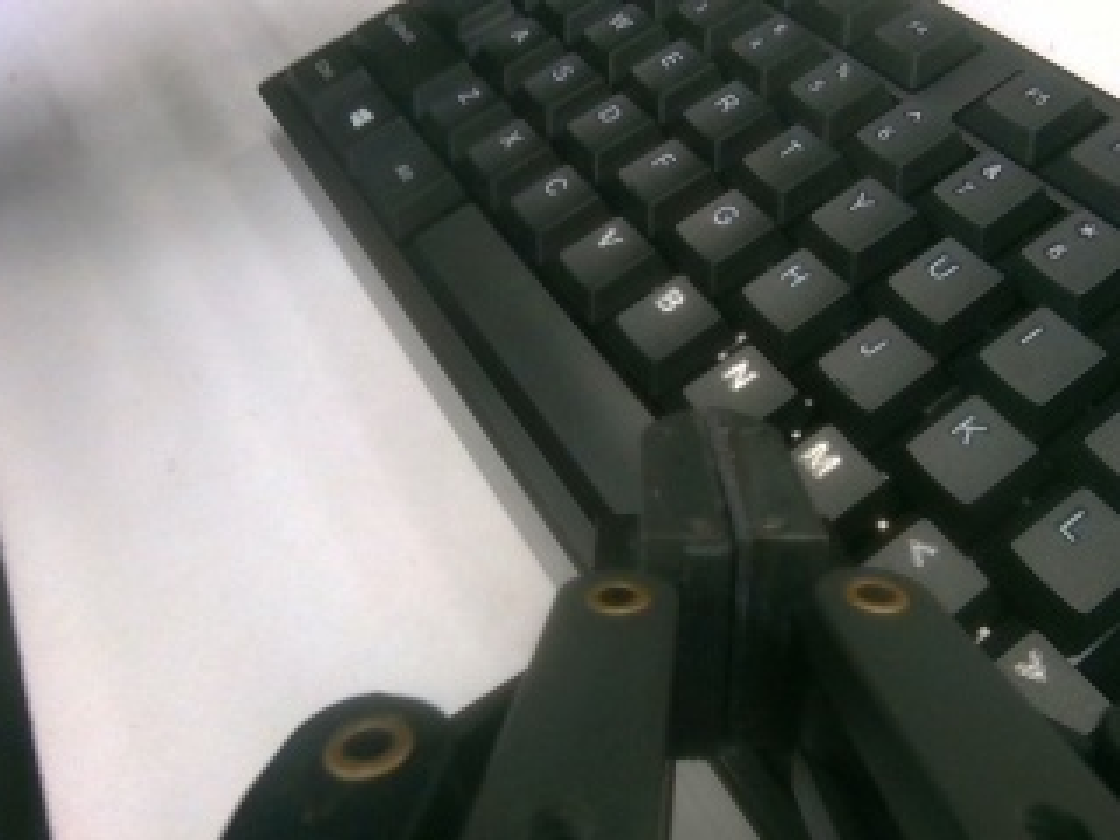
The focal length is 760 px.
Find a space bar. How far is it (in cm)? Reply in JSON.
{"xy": [582, 414], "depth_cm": 12.3}
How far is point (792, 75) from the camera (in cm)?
15.3
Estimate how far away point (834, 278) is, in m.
0.12
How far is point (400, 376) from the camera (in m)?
0.15
